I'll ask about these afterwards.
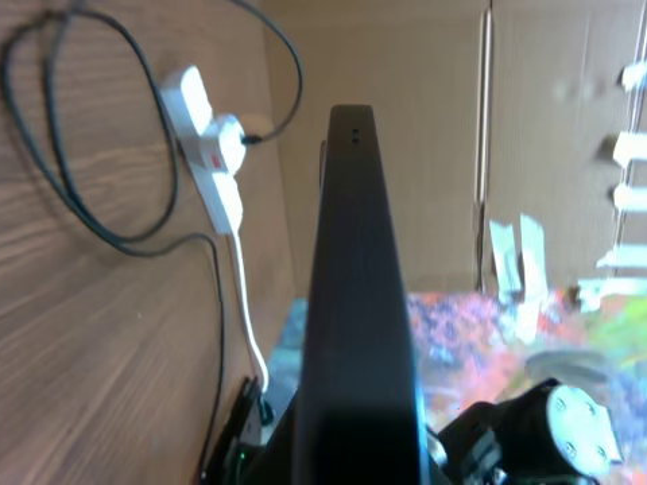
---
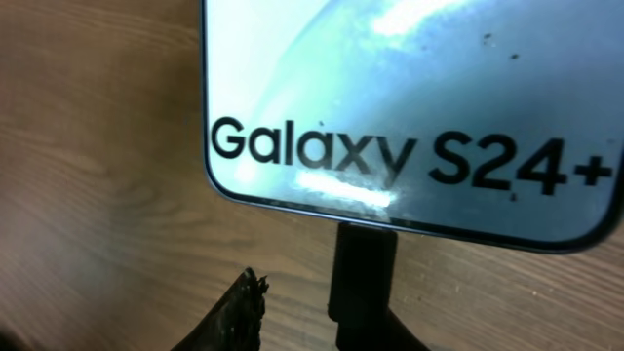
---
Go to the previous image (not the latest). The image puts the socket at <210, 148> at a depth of 475 millimeters.
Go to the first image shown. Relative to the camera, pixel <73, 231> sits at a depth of 316 millimeters.
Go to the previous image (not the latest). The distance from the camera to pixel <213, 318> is 556 millimeters.
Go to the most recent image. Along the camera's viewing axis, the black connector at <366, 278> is 74 millimeters out.
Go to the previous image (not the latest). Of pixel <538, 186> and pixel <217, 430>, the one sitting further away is pixel <538, 186>.
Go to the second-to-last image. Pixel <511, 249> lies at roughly 984 millimeters from the camera.
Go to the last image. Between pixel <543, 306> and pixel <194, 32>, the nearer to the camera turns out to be pixel <543, 306>.
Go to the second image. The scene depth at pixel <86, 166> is 329 millimeters.
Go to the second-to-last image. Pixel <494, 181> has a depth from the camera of 932 millimeters.
